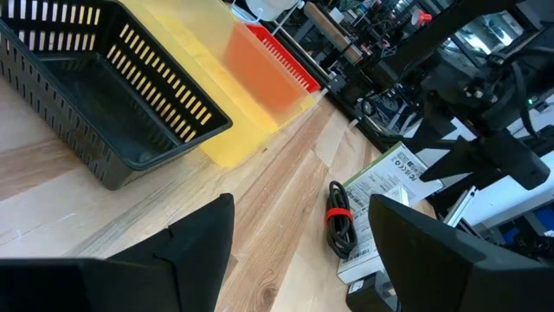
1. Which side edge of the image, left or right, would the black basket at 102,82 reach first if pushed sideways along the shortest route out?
left
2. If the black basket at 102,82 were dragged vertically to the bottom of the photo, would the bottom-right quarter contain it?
no
